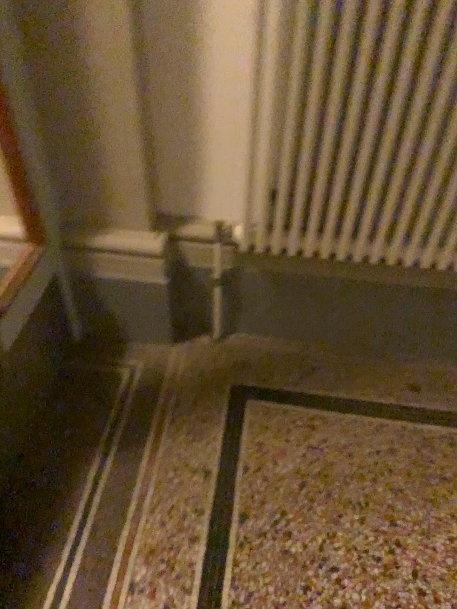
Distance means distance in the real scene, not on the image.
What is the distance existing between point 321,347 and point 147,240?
2.28 ft

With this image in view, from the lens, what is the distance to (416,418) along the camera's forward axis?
156 centimetres

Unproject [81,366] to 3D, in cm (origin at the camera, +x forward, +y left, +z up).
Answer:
(167, 48, -22)

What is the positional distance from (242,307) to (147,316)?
0.32m

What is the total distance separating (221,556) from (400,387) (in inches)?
30.8

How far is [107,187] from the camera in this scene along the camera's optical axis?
1.42 m

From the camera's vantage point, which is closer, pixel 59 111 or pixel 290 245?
pixel 59 111

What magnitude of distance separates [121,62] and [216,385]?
3.18 feet

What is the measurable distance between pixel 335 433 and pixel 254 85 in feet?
3.27

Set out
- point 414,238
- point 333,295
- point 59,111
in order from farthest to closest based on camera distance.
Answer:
point 333,295 > point 414,238 > point 59,111

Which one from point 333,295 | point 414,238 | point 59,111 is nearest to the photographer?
point 59,111

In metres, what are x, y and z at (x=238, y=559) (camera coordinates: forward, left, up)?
(1.25, -0.03, -0.64)

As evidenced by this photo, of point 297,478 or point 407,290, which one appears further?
point 407,290

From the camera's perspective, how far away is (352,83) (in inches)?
45.4

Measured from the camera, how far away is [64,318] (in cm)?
162

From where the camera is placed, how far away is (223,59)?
1244 mm

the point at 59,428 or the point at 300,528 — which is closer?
the point at 300,528

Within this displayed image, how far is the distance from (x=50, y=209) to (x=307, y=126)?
715 mm

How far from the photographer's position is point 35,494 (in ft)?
4.43

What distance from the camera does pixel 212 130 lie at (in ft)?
4.51

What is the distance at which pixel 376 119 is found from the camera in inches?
47.6

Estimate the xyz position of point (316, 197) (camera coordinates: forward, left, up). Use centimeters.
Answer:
(133, -23, 26)

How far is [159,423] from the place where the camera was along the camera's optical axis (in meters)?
1.53
